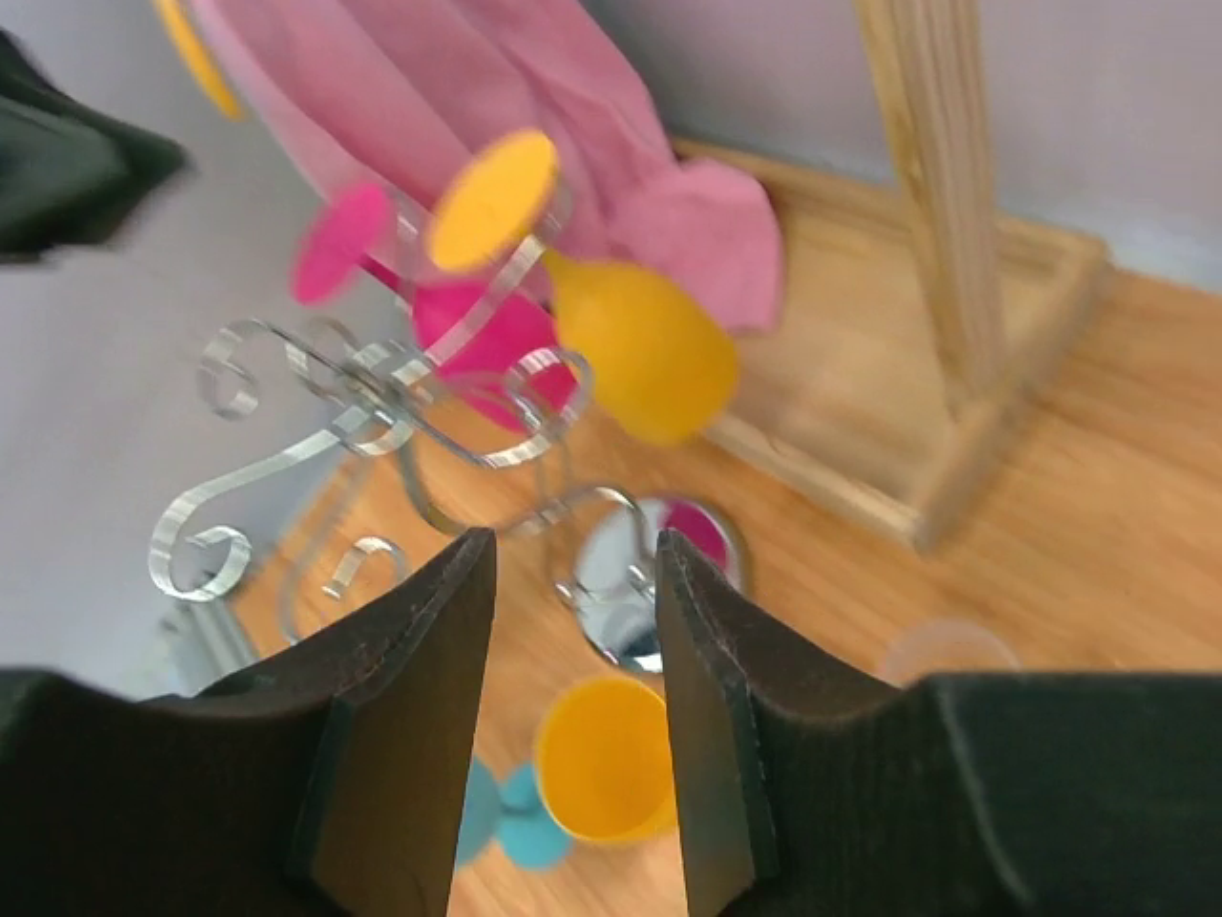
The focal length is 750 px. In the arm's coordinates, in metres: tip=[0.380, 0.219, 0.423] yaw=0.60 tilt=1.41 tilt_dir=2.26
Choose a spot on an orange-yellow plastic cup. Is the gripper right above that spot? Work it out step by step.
Orange-yellow plastic cup: at (604, 774)
Going straight down, the gripper lands at: (887, 774)
Offset right in the image: about -0.128 m
Offset up in the image: about -0.008 m
Image right, in the arm's axes = (cos(yaw), sin(yaw)) = (cos(0.60), sin(0.60)) = (0.825, 0.565)
Image up, in the arm's axes = (-sin(yaw), cos(yaw)) = (-0.565, 0.825)
Move = offset right * image right + offset up * image up = -0.128 * (0.825, 0.565) + (-0.008) * (-0.565, 0.825) = (-0.101, -0.079) m
Target = tip + move = (0.380, 0.219) + (-0.101, -0.079) = (0.279, 0.140) m
Distance to move = sqrt((-0.101)^2 + (-0.079)^2) = 0.128 m
Lined up (within 0.02 m)? 0.128 >= 0.02, so no
